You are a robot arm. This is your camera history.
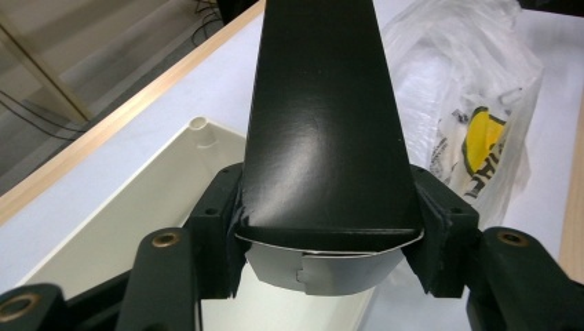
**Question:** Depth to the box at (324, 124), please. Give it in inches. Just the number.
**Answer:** 3.8

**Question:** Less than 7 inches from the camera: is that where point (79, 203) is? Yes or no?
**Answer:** No

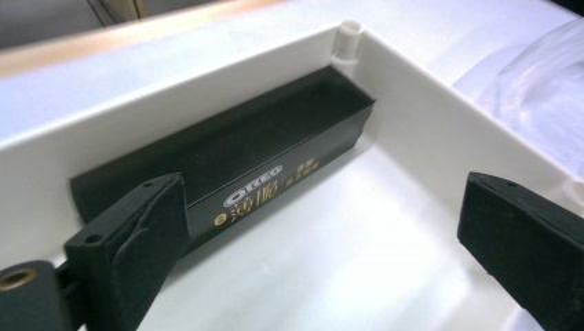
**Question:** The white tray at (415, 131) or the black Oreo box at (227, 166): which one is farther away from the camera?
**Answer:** white tray

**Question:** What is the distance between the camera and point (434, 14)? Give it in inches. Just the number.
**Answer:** 16.4

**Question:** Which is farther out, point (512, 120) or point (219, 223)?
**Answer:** point (512, 120)

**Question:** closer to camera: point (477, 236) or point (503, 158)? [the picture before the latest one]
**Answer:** point (477, 236)

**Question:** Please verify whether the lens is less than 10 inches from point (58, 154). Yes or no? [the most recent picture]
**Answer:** Yes

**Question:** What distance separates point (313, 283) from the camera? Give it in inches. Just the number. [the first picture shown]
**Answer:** 3.8

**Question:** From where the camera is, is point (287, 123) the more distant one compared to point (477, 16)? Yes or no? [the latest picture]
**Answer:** No

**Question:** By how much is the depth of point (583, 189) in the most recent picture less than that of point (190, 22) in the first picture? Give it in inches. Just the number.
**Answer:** 63.7

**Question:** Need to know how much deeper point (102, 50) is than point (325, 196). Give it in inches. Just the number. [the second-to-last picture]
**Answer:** 51.5

